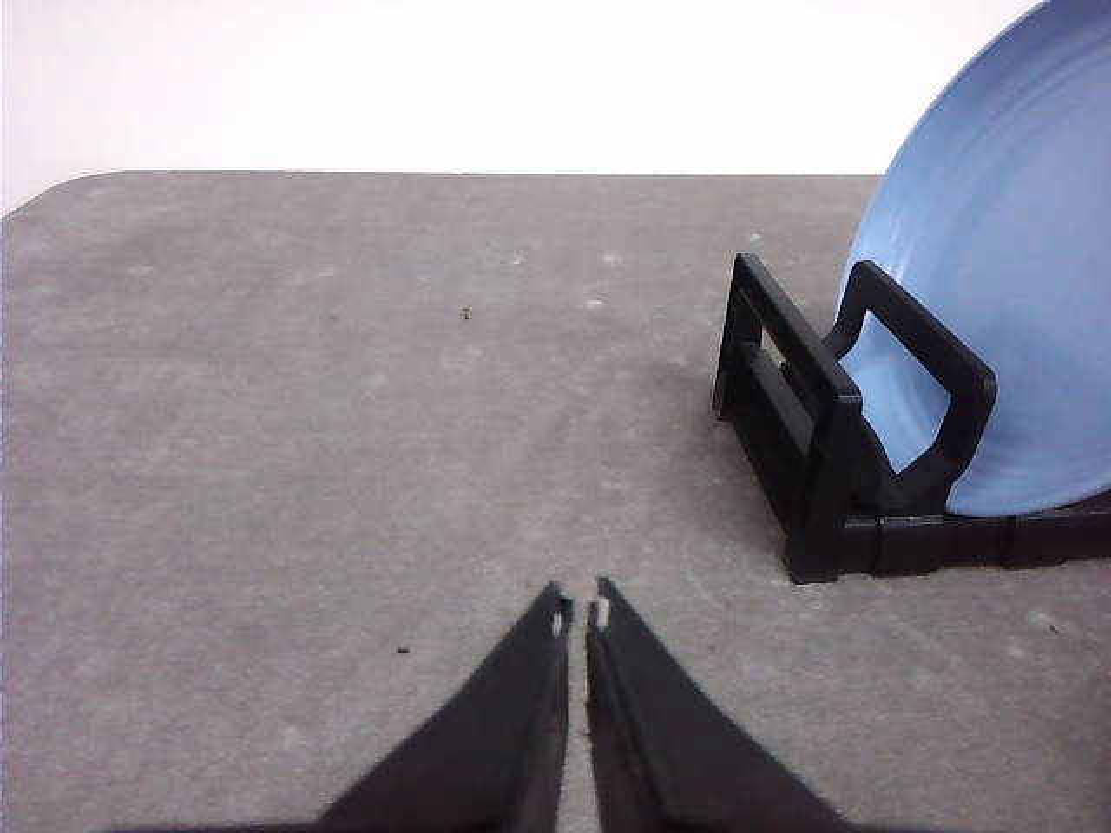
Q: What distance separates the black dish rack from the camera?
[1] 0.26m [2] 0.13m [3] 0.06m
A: [1] 0.26m
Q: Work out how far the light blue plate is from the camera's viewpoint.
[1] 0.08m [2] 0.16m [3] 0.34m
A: [3] 0.34m
